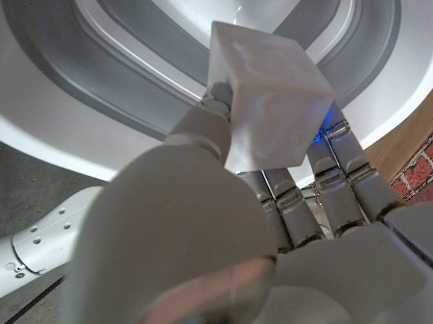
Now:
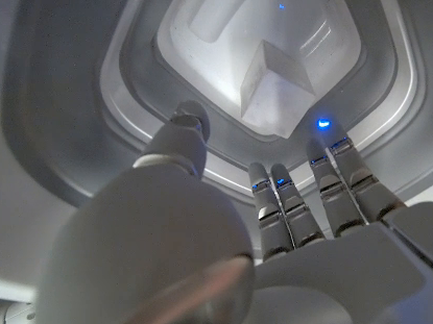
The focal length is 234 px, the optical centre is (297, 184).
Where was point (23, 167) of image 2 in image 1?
[22, 49]
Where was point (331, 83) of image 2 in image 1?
[290, 7]
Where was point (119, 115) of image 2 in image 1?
[92, 22]
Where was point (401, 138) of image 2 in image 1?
[346, 50]
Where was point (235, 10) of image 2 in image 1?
out of view
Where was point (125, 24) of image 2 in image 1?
out of view
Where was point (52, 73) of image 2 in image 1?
out of view
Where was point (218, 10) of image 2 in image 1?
out of view
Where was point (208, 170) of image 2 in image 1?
[180, 87]
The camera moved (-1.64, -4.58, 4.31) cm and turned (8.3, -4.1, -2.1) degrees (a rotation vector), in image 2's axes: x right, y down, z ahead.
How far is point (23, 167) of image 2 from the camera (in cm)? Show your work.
Same point in image 1: (22, 49)
Lens distortion: small, but non-square pixels can throw off triangulation
Estimated depth ≈ 10.3 cm
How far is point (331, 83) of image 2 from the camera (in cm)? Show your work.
Same point in image 1: (290, 7)
Lens distortion: small, but non-square pixels can throw off triangulation
Estimated depth ≈ 23.3 cm
